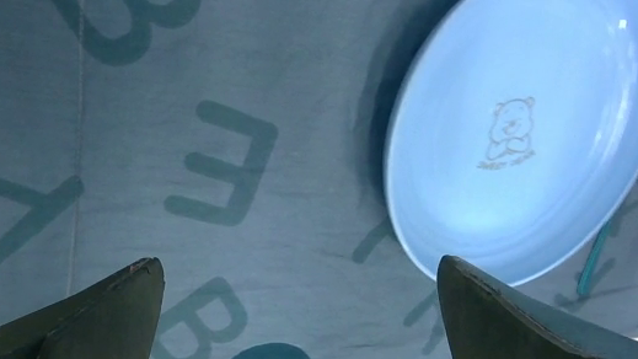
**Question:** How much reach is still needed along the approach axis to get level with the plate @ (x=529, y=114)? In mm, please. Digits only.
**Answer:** 150

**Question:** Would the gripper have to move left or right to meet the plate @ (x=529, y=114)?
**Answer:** right

